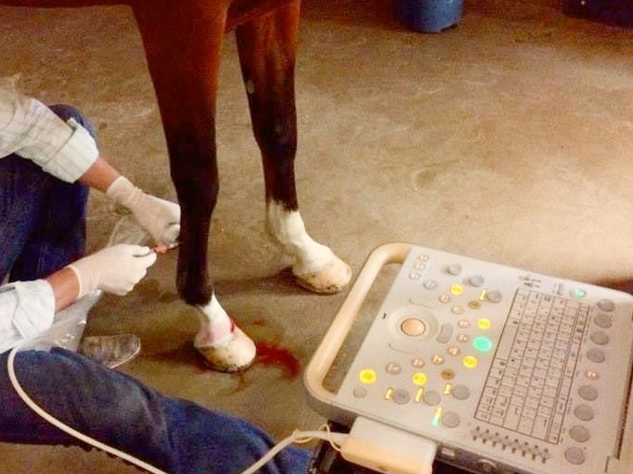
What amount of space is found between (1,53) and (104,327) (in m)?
1.31

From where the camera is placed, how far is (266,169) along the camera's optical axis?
1444mm

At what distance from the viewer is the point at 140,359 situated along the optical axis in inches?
54.4

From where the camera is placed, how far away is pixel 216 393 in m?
1.32

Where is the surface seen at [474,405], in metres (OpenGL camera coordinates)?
(0.15, -0.16, -0.71)

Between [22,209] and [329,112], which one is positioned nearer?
[22,209]

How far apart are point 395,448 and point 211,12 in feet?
2.09

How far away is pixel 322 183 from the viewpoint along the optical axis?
5.90 feet

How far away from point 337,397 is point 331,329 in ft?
0.37

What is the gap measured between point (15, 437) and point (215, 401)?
39 cm

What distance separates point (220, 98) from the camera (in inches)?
82.6

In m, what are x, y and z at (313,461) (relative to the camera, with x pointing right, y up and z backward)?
(0.00, -0.22, -0.72)

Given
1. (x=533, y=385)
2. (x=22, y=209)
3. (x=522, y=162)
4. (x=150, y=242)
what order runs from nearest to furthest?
(x=533, y=385), (x=22, y=209), (x=150, y=242), (x=522, y=162)

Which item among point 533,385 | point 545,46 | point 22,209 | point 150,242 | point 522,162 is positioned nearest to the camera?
point 533,385

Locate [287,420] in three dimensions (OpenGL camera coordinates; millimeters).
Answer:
(-50, -322, -1280)

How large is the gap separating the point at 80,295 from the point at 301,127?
3.43 feet

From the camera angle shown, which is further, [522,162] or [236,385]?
[522,162]

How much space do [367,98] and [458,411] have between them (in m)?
1.50

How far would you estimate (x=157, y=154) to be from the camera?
6.19 ft

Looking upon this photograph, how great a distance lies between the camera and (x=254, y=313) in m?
1.48

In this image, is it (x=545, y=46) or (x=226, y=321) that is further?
(x=545, y=46)

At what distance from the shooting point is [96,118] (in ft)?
6.64

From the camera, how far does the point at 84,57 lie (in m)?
2.31
